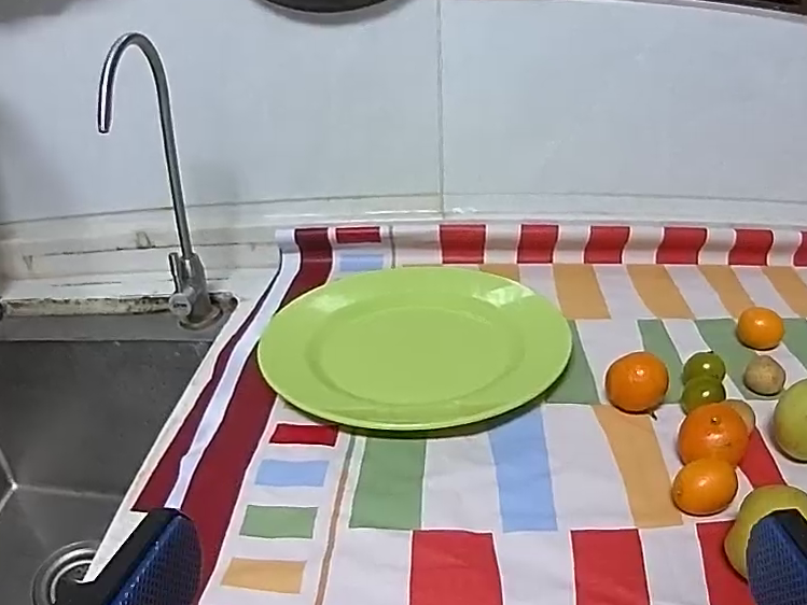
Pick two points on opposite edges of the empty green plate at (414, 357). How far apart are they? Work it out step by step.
Real size ≈ 22.0 cm
Edges: (257, 355), (573, 345)
Apparent size = √((573 - 257)² + (355 - 345)²) = 316 px
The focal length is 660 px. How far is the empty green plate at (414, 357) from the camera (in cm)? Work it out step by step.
Distance = focal length × real size / apparent size = 660 × 22.0 / 316 = 45.9 cm
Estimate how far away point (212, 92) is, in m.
0.558
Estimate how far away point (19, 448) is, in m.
0.597
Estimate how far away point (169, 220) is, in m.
0.613
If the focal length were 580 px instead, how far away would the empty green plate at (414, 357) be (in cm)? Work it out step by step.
Distance = focal length × real size / apparent size = 580 × 22.0 / 316 = 40.4 cm
